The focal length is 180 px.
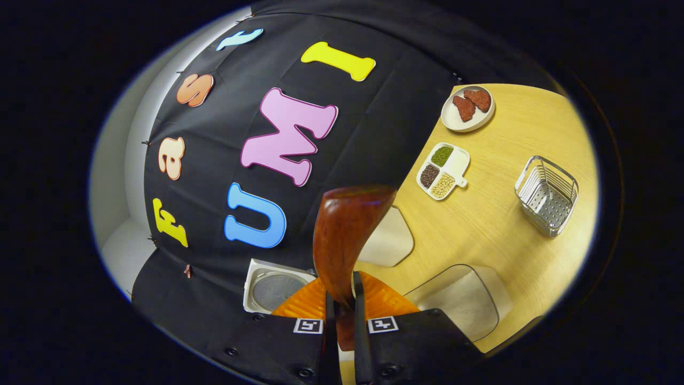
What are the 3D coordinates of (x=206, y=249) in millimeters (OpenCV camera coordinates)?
(-744, 331, 674)

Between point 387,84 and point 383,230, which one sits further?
point 387,84

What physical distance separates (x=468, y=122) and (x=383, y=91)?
37.4 centimetres

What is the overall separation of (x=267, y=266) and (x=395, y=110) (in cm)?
76.2

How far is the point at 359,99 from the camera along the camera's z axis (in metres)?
0.566

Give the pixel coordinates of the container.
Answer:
[460, 305]

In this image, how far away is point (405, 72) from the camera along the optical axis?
1.687ft

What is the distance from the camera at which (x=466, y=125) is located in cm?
35.1

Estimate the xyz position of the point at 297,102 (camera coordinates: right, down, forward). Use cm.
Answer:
(-17.1, -41.2, 55.3)

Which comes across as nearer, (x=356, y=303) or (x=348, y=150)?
(x=356, y=303)

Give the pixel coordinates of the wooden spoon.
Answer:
(344,235)

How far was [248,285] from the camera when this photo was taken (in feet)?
1.258

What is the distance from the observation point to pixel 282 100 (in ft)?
1.786

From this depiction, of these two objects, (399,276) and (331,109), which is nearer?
(399,276)

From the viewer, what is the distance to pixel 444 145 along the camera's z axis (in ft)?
1.409

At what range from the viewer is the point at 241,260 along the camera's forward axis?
0.721 meters

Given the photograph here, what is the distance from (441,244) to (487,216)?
5.42 inches

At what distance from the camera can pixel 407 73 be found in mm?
517

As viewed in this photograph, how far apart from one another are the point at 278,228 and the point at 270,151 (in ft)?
1.255
